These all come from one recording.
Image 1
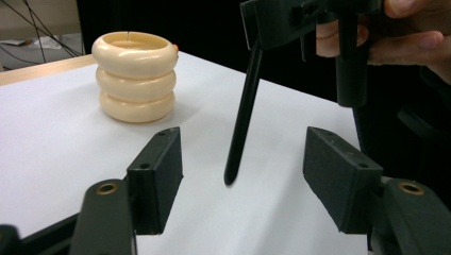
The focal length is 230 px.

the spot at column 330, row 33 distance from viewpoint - 18.4 cm
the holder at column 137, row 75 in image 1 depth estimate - 27.4 cm
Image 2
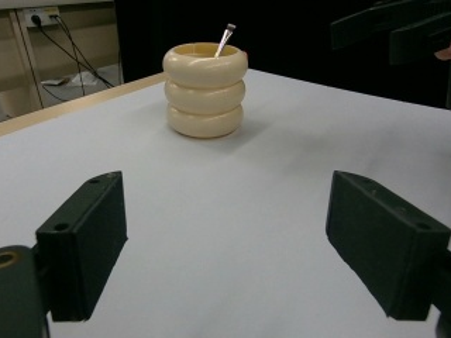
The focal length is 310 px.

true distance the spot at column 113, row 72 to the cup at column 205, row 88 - 170.0 cm
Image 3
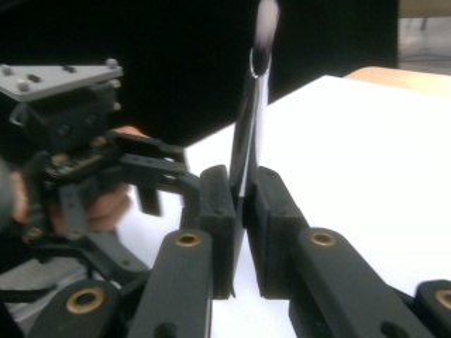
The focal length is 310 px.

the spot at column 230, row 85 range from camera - 106.4 cm
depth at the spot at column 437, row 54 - 234.8 cm
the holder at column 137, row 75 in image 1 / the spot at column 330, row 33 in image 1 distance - 20.9 cm
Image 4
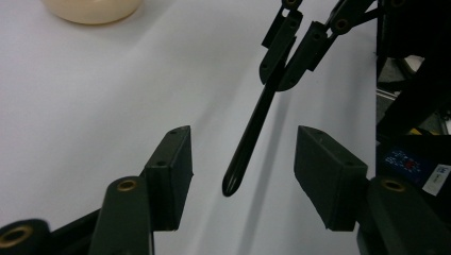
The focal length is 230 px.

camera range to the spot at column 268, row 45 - 13.5 cm
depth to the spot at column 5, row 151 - 16.5 cm
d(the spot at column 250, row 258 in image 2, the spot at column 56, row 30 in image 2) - 166.4 cm
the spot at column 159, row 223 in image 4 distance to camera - 7.8 cm
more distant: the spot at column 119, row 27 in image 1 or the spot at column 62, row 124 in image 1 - the spot at column 119, row 27 in image 1
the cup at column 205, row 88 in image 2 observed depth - 35.4 cm
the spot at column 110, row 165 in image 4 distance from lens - 17.1 cm
